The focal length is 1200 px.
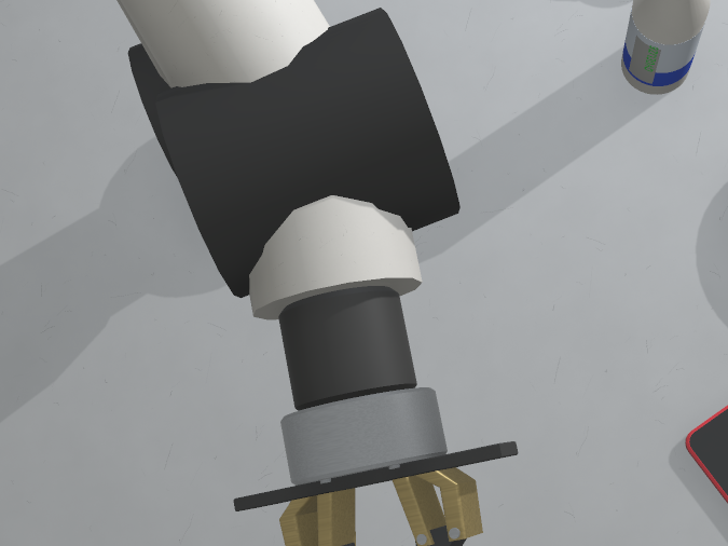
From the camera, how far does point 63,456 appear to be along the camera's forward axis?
886 mm

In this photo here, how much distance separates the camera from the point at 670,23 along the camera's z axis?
0.809 m

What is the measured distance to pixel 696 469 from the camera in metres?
0.830

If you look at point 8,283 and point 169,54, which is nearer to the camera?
point 169,54

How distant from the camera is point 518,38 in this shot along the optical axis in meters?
0.936

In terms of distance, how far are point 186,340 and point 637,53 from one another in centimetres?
39.4

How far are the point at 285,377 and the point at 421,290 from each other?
0.119m

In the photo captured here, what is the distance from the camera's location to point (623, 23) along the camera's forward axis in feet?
3.047

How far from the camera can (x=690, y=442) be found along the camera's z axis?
32.58 inches

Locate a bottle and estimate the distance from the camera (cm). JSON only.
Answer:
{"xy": [665, 24], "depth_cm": 81.0}

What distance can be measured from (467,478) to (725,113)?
491 mm

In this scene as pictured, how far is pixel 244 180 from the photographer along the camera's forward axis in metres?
0.510

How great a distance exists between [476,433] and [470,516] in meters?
0.348

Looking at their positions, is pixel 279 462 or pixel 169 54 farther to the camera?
pixel 279 462

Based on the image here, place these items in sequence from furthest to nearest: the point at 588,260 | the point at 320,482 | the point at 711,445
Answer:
1. the point at 588,260
2. the point at 711,445
3. the point at 320,482

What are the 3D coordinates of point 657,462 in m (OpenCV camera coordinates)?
(0.205, 0.132, 0.835)

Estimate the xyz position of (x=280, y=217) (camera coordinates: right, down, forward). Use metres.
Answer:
(-0.036, -0.024, 0.517)

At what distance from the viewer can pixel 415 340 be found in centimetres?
87.9
